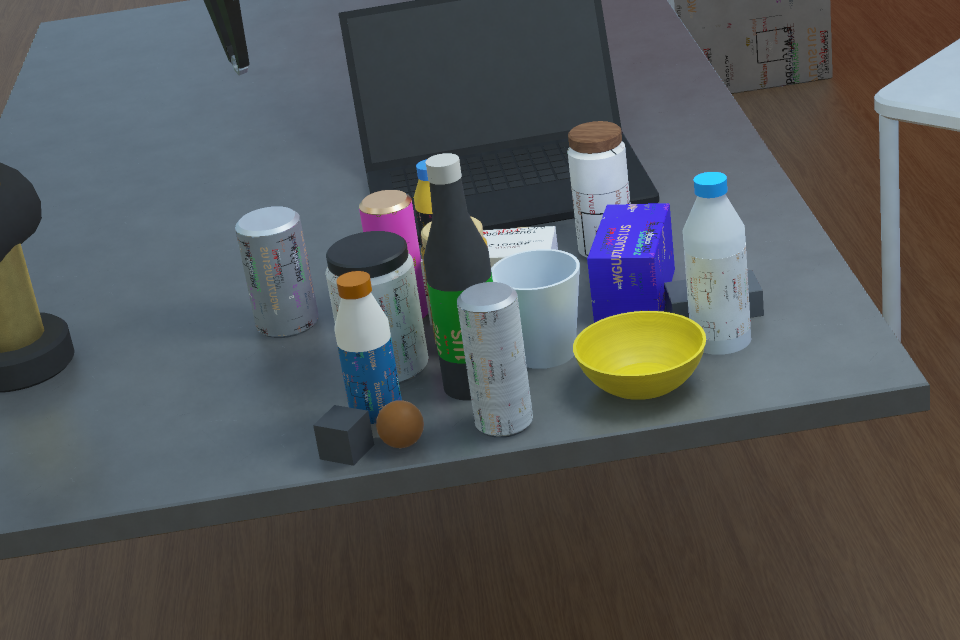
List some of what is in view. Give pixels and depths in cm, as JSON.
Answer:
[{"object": "can", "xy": [495, 359], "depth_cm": 150.1}]

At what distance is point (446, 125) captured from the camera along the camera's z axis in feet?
6.911

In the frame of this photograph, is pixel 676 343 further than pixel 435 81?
No

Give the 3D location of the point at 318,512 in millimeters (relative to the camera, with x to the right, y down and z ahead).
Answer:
(-243, 290, 2589)

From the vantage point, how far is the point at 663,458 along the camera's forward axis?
2.601 meters

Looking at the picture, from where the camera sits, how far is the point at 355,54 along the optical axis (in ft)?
6.862

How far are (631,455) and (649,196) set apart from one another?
0.480 metres

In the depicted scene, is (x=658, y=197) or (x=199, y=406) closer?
(x=199, y=406)

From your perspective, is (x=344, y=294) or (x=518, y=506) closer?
(x=344, y=294)

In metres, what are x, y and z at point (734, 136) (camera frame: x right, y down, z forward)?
(0.309, -0.223, 2.089)

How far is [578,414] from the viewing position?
1.562 meters

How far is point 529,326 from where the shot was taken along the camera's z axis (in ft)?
5.304

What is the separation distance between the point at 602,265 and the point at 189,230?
0.598m

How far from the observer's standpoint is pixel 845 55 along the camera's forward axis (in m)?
4.019

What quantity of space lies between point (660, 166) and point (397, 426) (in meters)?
0.650

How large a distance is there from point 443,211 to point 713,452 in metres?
1.170

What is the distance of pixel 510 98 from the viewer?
83.06 inches

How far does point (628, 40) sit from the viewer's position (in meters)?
2.448
